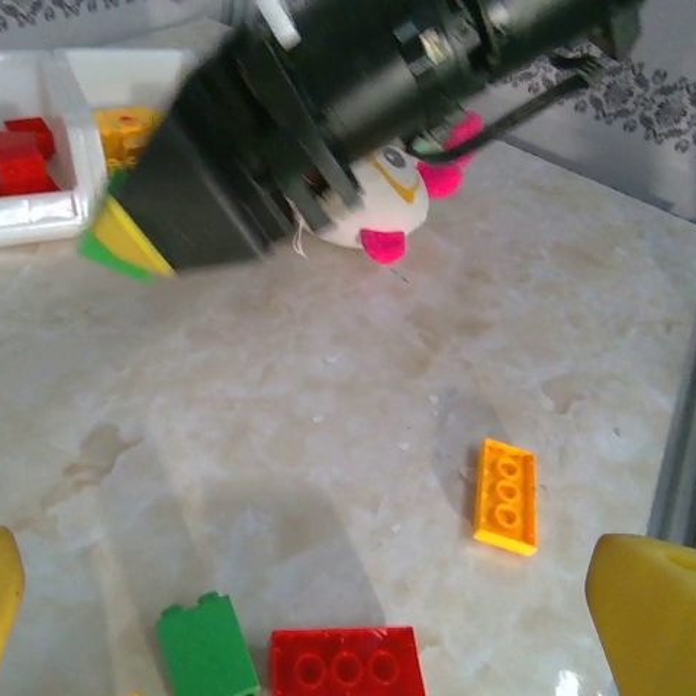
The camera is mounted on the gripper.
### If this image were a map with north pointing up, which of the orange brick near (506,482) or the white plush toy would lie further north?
The white plush toy

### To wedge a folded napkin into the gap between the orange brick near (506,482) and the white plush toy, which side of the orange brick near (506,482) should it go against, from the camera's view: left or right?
Left

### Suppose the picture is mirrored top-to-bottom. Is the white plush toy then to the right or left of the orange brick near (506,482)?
Left

